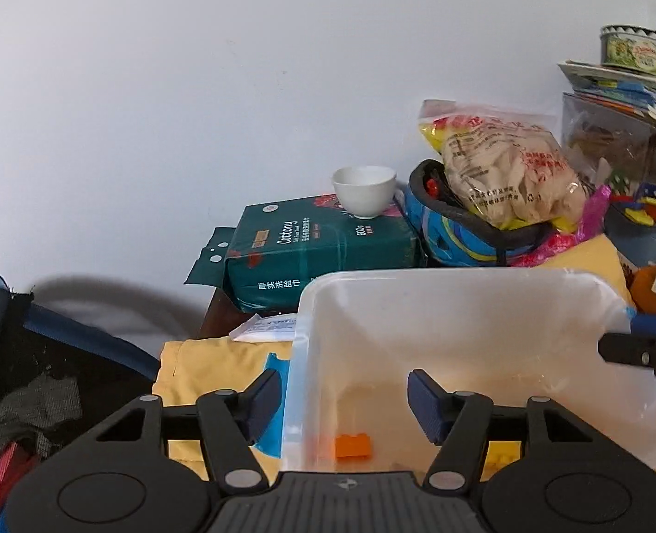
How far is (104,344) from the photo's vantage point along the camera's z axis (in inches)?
20.40

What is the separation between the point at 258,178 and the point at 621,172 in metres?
0.616

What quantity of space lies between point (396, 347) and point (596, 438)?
248 mm

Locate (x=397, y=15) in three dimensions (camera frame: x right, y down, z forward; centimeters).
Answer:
(10.4, -41.3, 44.1)

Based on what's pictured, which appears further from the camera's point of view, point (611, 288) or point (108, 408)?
point (108, 408)

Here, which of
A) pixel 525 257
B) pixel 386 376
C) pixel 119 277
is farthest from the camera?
pixel 119 277

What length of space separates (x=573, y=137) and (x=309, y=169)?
49.8cm

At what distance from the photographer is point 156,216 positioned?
0.620 m

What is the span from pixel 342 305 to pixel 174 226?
0.495 metres

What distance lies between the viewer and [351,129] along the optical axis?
21.77 inches

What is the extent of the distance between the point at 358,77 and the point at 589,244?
1.415 feet

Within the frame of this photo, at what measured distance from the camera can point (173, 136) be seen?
0.540m

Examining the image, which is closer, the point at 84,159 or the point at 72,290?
the point at 84,159

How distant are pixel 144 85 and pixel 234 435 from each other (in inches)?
24.48

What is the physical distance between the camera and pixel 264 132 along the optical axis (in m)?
0.551

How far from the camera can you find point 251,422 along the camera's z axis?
9.7 cm

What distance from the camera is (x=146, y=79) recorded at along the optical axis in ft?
1.555

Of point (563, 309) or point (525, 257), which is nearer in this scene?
point (563, 309)

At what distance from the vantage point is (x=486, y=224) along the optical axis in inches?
17.11

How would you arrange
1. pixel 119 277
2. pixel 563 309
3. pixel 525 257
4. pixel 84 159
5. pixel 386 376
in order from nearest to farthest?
pixel 563 309 < pixel 386 376 < pixel 525 257 < pixel 84 159 < pixel 119 277

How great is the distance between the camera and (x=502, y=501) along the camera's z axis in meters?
0.046

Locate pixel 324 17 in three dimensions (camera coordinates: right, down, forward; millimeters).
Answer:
(-11, -400, 444)

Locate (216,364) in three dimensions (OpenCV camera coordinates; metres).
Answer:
(-0.125, 0.106, 0.355)
